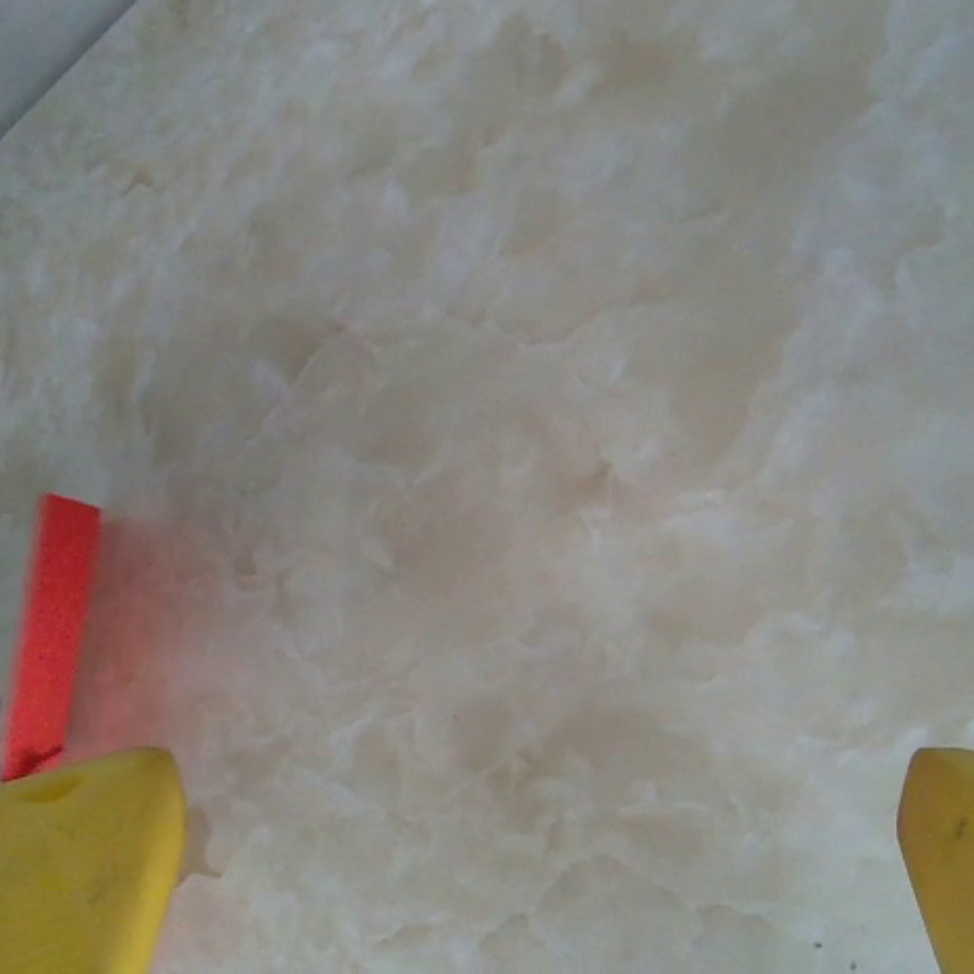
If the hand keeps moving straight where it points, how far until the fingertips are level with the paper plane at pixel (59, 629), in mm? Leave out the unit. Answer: 218
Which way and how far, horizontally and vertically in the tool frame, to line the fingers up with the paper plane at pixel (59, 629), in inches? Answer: left 8.0, then down 5.4
